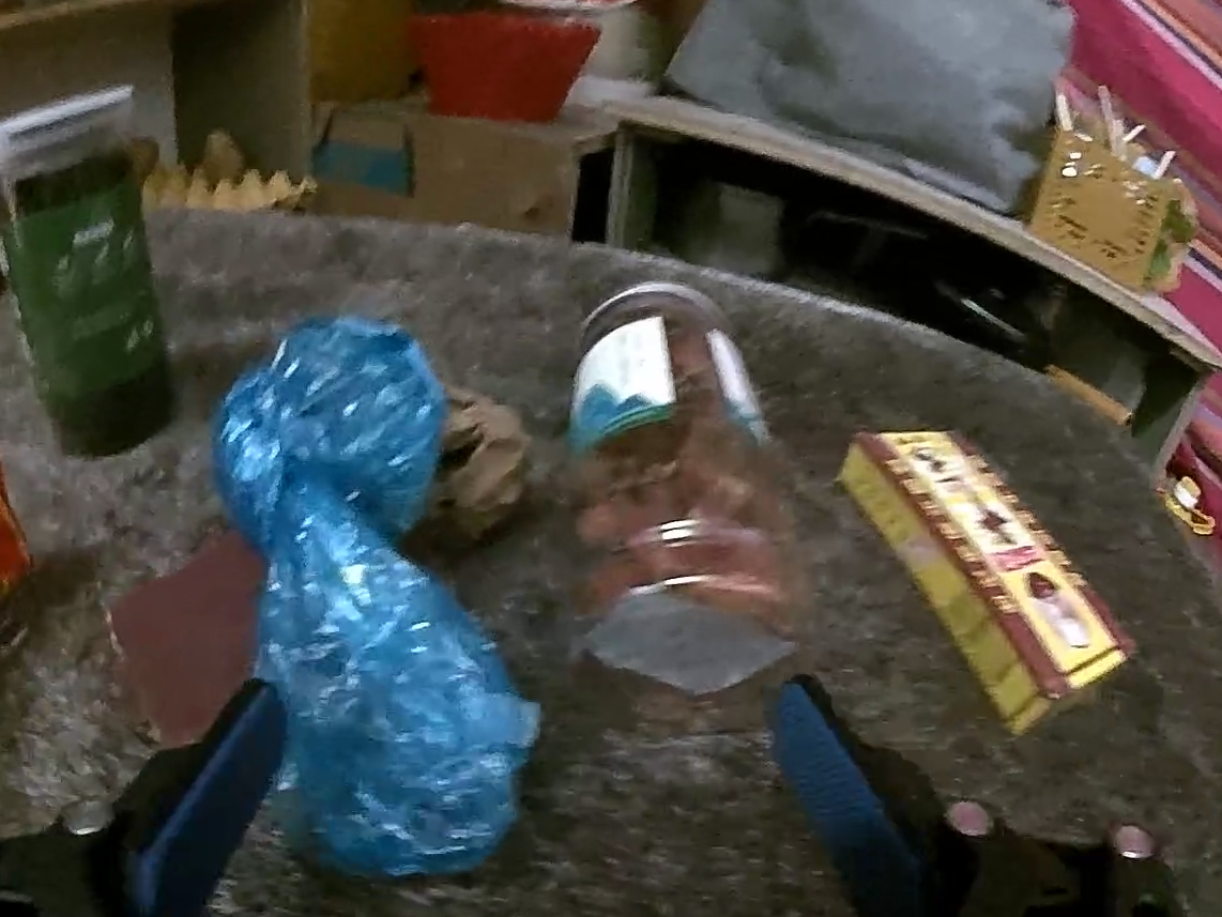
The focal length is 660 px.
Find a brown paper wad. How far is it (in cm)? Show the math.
Pixel: (482, 478)
Edge pixels: (472, 540), (494, 401)
Span in pixels = sqrt((494 - 472)^2 + (540 - 401)^2) = 141 px
Physical span: about 3.9 cm
Distance = focal length * physical span / span in pixels = 660 * 3.9 / 141 = 18.3 cm
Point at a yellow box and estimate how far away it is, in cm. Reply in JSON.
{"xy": [984, 575], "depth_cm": 16.6}
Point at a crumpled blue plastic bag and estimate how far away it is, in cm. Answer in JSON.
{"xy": [364, 596], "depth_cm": 12.6}
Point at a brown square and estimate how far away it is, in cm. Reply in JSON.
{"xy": [193, 639], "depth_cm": 14.6}
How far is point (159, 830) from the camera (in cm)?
6.7
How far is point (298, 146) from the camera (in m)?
0.666
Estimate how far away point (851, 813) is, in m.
0.078
